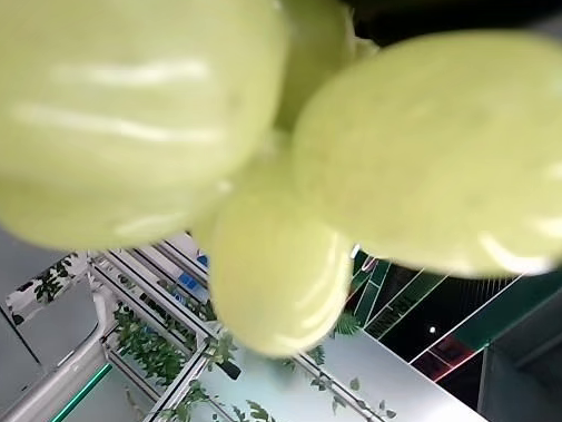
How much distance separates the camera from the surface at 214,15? 5.2 centimeters
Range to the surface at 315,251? 7.0 centimeters
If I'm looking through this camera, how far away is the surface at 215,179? 6.4 centimeters
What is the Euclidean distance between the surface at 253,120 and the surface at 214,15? 1.7 centimeters
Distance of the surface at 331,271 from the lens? 7.2 centimeters
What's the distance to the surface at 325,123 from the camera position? 6.2 centimeters
